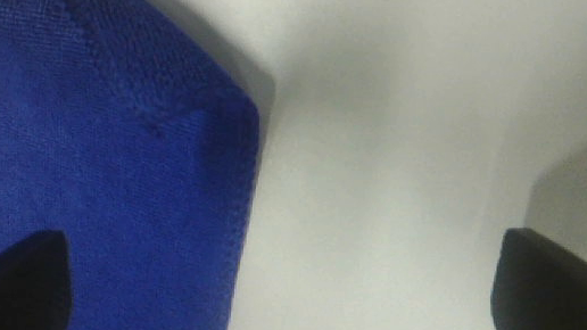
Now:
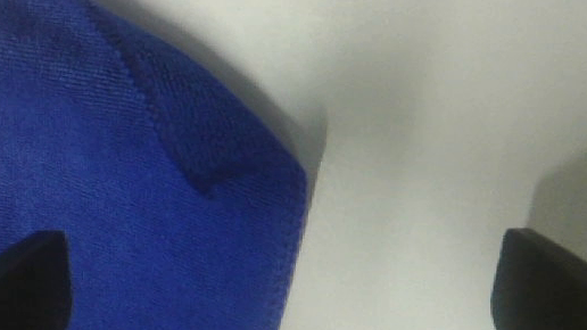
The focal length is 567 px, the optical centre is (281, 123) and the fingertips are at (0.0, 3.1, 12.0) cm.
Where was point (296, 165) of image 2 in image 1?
[246, 100]
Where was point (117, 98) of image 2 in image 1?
[59, 38]
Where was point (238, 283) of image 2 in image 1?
[195, 227]
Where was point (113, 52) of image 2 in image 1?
out of view
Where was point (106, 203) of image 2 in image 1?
[56, 152]
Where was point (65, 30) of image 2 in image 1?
out of view
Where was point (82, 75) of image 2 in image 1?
[20, 15]
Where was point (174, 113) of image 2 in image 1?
[115, 48]
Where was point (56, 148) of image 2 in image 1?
[0, 96]
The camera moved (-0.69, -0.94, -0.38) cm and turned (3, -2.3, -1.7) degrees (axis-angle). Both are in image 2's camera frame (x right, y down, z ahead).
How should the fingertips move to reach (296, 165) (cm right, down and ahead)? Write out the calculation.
Match in image 1: (246, 100)
Lens distortion: small
Corrected for the turn = (246, 100) rotated by (-3, 2.3, 1.7) degrees = (269, 129)
Disparity in y = 129 − 165 = -36 px
Pixels from centre = 129 − 123 = 6 px
Depth = (focal length × move down − pixels from centre × move ahead) ÷ disparity = (567 × (-0.94) − 6 × (-0.38)) ÷ (-36) = (-532.98 − (-2.28)) ÷ (-36) = -530.7 ÷ (-36) = 14.7 cm
Right of the camera = (x − centre x) × depth ÷ focal length = (296 − 281) × 14.7 ÷ 567 = 0.4 cm
Down from the camera = (y − centre y) × depth ÷ focal length = (165 − 123) × 14.7 ÷ 567 = 1.1 cm
Offset = (right, down, depth) − fingertips = (0.4, 1.1, 14.7) − (0.0, 3.1, 12.0) = (0.4, -2.0, 2.7) cm
Between the fingers? no
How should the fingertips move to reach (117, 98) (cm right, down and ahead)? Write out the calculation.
Match in image 1: (59, 38)
Lens distortion: small
Corrected for the turn = (59, 38) rotated by (-3, 2.3, 1.7) degrees = (88, 63)
Disparity in y = 63 − 98 = -35 px
Pixels from centre = 63 − 123 = -60 px
Depth = (focal length × move down − pixels from centre × move ahead) ÷ disparity = (567 × (-0.94) − (-60) × (-0.38)) ÷ (-35) = (-532.98 − 22.8) ÷ (-35) = -555.78 ÷ (-35) = 15.9 cm
Right of the camera = (x − centre x) × depth ÷ focal length = (117 − 281) × 15.9 ÷ 567 = -4.6 cm
Down from the camera = (y − centre y) × depth ÷ focal length = (98 − 123) × 15.9 ÷ 567 = -0.7 cm
Offset = (right, down, depth) − fingertips = (-4.6, -0.7, 15.9) − (0.0, 3.1, 12.0) = (-4.6, -3.8, 3.9) cm
Between the fingers? no
